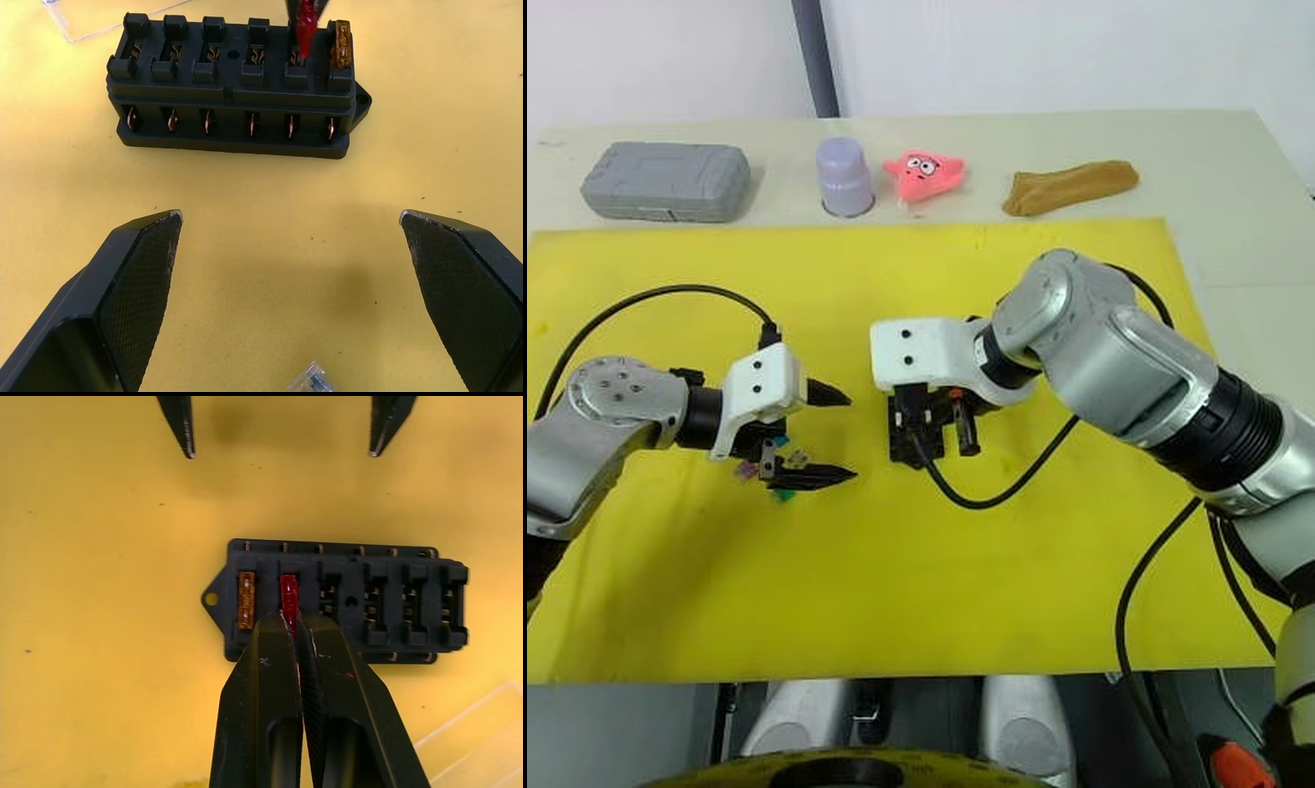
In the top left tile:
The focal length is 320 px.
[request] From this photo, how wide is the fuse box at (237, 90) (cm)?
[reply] 4.7 cm
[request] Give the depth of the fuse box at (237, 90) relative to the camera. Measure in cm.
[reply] 10.7 cm
